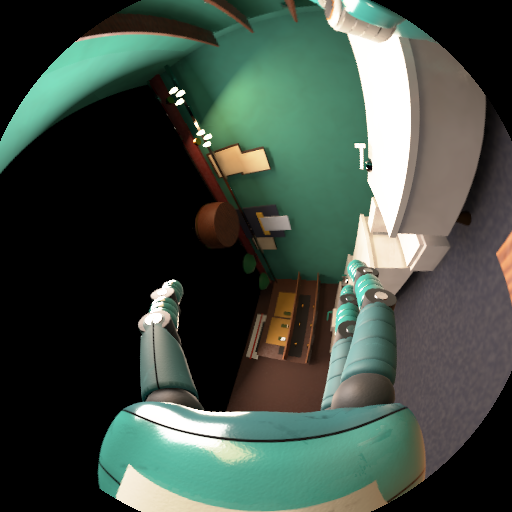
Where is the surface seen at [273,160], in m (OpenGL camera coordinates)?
(0.265, 1.447, -2.274)

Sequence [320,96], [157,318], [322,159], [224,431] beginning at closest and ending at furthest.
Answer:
[224,431] → [157,318] → [320,96] → [322,159]

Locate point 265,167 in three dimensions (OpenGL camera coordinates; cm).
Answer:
(14.4, 134.4, -232.6)

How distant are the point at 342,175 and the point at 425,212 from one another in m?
1.84

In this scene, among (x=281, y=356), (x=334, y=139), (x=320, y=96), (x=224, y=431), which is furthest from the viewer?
(x=281, y=356)

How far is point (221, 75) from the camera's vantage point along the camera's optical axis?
49.33 inches

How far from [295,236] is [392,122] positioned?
3.12 m

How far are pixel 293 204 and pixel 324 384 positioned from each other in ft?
14.10

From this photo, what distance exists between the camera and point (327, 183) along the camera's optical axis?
233.3cm

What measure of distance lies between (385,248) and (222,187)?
109.32 inches

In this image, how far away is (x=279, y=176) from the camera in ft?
8.16

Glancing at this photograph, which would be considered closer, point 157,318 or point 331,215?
point 157,318

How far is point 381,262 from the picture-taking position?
51.67 inches

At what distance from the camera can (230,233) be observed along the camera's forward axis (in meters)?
2.86

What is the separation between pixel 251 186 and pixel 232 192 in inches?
13.71

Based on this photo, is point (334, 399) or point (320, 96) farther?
point (320, 96)

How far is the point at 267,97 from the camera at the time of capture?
1474 mm

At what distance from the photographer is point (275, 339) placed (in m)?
4.15

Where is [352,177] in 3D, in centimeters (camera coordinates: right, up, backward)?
(146.9, 119.5, -209.2)

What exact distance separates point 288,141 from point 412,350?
309.3 cm

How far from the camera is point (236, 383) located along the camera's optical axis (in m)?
3.84

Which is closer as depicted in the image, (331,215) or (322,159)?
(322,159)

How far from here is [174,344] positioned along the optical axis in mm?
63
